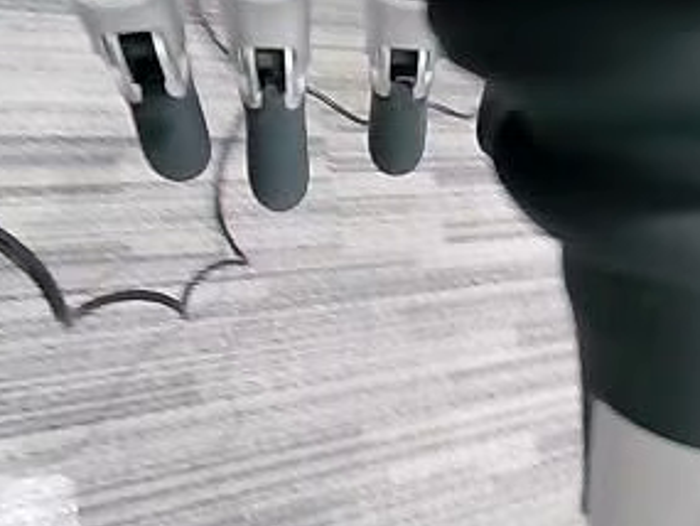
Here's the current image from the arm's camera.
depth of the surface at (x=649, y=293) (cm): 6.2
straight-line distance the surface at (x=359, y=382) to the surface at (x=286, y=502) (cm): 12.6
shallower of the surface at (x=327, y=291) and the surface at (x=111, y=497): surface at (x=111, y=497)
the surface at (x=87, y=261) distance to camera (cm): 61.0
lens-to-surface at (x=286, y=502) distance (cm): 62.0
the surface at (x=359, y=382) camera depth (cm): 67.3
